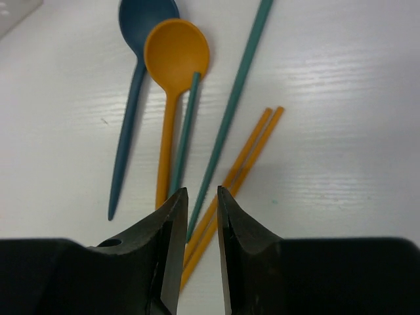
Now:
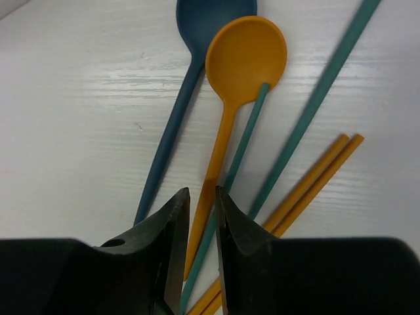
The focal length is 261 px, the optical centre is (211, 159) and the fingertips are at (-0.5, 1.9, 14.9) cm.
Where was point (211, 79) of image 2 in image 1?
[152, 72]
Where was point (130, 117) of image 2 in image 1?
[96, 114]
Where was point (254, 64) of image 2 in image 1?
[183, 57]
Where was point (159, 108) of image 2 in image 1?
[118, 104]
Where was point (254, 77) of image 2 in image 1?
[186, 68]
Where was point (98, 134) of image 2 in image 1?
[73, 132]
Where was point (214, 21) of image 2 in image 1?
[146, 25]
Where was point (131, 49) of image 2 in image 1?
[91, 58]
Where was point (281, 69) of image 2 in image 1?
[206, 60]
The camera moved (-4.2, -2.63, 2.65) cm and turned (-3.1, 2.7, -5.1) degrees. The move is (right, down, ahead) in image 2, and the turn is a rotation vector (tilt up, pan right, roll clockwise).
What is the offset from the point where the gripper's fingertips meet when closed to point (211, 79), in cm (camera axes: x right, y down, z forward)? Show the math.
In image 1: (152, 72)
Lens distortion: small
Corrected for the turn = (152, 72) rotated by (3.1, -2.7, 5.1) degrees = (146, 49)
Parallax in x = 146 − 211 = -65 px
Pixels from centre = 146 − 211 = -65 px
Depth = (focal length × move right − pixels from centre × move ahead) ÷ parallax = (261 × (-4.2) − (-65) × 2.65) ÷ (-65) = (-1096.2 − (-172.25)) ÷ (-65) = -923.95 ÷ (-65) = 14.2 cm
Right of the camera = (x − centre x) × depth ÷ focal length = (211 − 211) × 14.2 ÷ 261 = 0.0 cm
Down from the camera = (y − centre y) × depth ÷ focal length = (79 − 159) × 14.2 ÷ 261 = -4.4 cm
Offset = (right, down, depth) − fingertips = (0.0, -4.4, 14.2) − (-0.5, 1.9, 14.9) = (0.5, -6.3, -0.7) cm
Would closing now pinch that exact spot? no
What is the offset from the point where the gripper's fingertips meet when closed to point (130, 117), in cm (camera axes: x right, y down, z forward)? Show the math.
In image 1: (96, 114)
Lens distortion: small
Corrected for the turn = (96, 114) rotated by (3.1, -2.7, 5.1) degrees = (85, 87)
Parallax in x = 85 − 130 = -45 px
Pixels from centre = 85 − 211 = -126 px
Depth = (focal length × move right − pixels from centre × move ahead) ÷ parallax = (261 × (-4.2) − (-126) × 2.65) ÷ (-45) = (-1096.2 − (-333.9)) ÷ (-45) = -762.3 ÷ (-45) = 16.9 cm
Right of the camera = (x − centre x) × depth ÷ focal length = (130 − 211) × 16.9 ÷ 261 = -5.2 cm
Down from the camera = (y − centre y) × depth ÷ focal length = (117 − 159) × 16.9 ÷ 261 = -2.7 cm
Offset = (right, down, depth) − fingertips = (-5.2, -2.7, 16.9) − (-0.5, 1.9, 14.9) = (-4.7, -4.6, 2.0) cm
Would closing now pinch that exact spot? no
